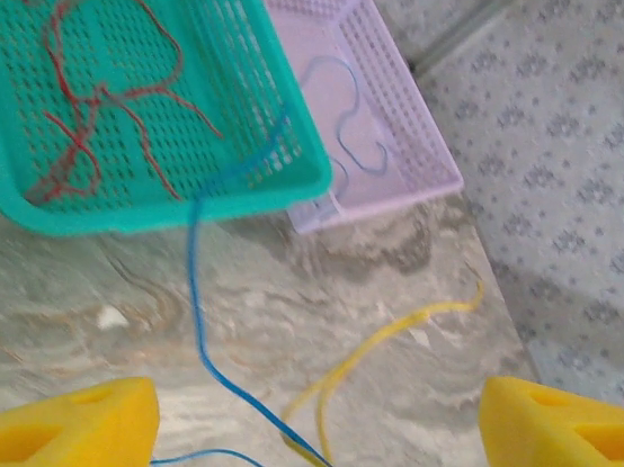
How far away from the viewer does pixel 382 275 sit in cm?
55.2

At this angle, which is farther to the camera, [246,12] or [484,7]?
[484,7]

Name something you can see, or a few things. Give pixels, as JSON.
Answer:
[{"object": "yellow cable", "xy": [386, 332]}, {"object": "blue cable", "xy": [203, 338]}, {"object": "blue wire", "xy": [339, 132]}]

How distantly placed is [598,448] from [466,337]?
57.2 cm

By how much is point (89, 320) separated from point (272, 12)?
468 mm

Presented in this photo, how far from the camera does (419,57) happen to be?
0.855 metres

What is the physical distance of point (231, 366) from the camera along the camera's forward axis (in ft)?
1.276

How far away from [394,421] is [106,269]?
0.331 m

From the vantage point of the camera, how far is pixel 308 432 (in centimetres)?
40.8

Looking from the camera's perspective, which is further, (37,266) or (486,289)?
(486,289)

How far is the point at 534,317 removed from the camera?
0.742 m

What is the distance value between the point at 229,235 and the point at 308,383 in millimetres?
164

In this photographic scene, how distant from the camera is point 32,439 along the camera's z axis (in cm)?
7.2

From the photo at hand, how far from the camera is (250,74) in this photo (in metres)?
0.441

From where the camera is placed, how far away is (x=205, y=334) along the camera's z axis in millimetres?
385

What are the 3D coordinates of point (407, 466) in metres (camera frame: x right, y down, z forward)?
(0.100, 0.245, 0.461)

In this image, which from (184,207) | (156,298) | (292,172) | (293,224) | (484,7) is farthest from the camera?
(484,7)

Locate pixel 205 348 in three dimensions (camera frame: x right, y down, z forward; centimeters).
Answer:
(-9.2, 9.9, 38.0)
